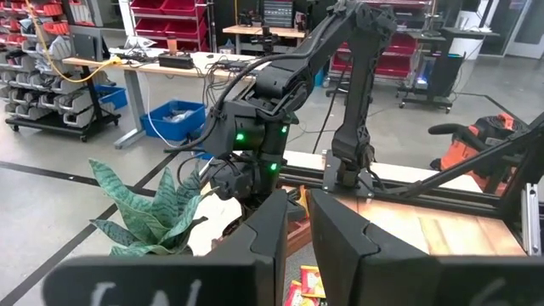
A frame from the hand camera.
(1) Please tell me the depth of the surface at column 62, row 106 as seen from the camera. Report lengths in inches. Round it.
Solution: 98 in
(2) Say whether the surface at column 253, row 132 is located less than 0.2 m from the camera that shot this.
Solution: No
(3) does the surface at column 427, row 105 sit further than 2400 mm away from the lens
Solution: Yes
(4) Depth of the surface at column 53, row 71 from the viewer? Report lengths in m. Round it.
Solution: 2.25 m
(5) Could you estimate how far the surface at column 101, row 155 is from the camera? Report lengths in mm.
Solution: 2416 mm
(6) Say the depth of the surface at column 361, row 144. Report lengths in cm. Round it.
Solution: 62 cm
